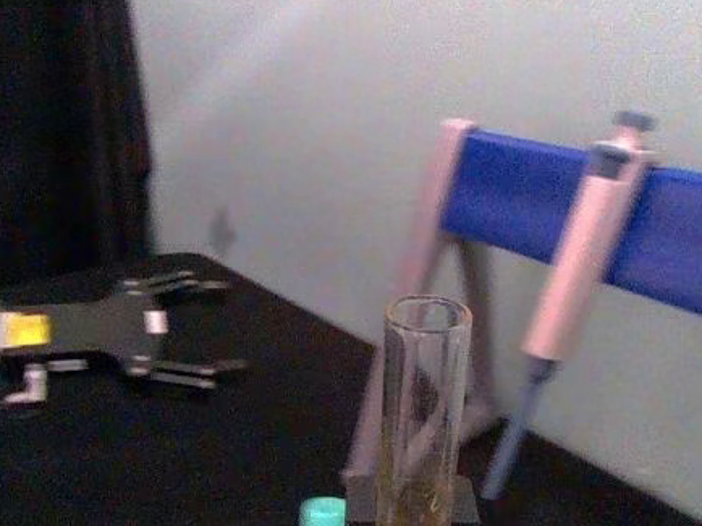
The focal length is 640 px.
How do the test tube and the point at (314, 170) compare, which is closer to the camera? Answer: The test tube
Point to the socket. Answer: Not in this picture
